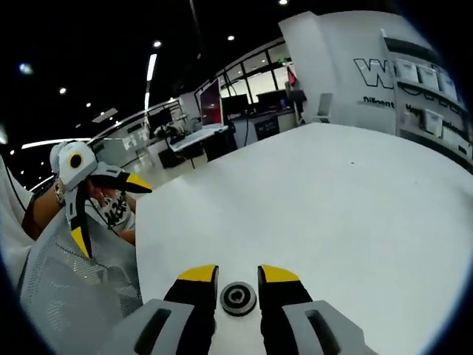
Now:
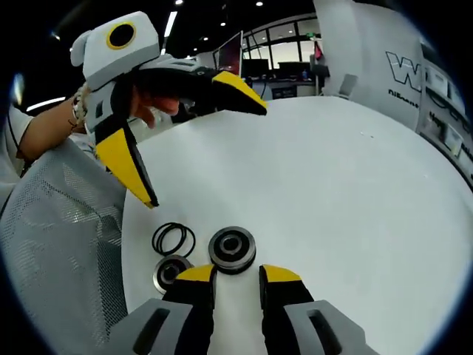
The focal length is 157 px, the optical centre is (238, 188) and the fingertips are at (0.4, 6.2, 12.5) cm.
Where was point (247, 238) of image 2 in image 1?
[248, 290]
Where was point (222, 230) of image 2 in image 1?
[229, 285]
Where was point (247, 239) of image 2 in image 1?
[248, 291]
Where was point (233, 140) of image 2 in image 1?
[224, 184]
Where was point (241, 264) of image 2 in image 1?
[246, 308]
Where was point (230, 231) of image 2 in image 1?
[235, 286]
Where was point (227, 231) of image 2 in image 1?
[233, 286]
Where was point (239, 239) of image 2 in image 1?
[242, 292]
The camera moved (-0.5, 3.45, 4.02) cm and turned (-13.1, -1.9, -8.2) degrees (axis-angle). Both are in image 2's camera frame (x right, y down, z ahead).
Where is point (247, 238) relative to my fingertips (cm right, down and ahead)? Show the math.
In image 1: (248, 290)
Lens distortion: too large to triangulate
Depth ≈ 13.3 cm
Right of the camera ≈ 0.8 cm
Down from the camera ≈ 4.4 cm
From the fingertips = (right, down, depth) - fingertips = (0.8, 4.4, 13.3) - (0.4, 6.2, 12.5) = (0.4, -1.8, 0.8) cm
Is that point where the fingertips would close? maybe
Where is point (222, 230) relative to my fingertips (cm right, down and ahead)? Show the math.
In image 1: (229, 285)
Lens distortion: too large to triangulate
Depth ≈ 14.3 cm
Right of the camera = (x - centre x) × depth / focal length = (222 - 238) × 14.3 / 157 = -1.5 cm
Down from the camera = (y - centre y) × depth / focal length = (230 - 188) × 14.3 / 157 = 3.8 cm
From the fingertips = (right, down, depth) - fingertips = (-1.5, 3.8, 14.3) - (0.4, 6.2, 12.5) = (-1.9, -2.4, 1.8) cm
Is that point where the fingertips would close? no
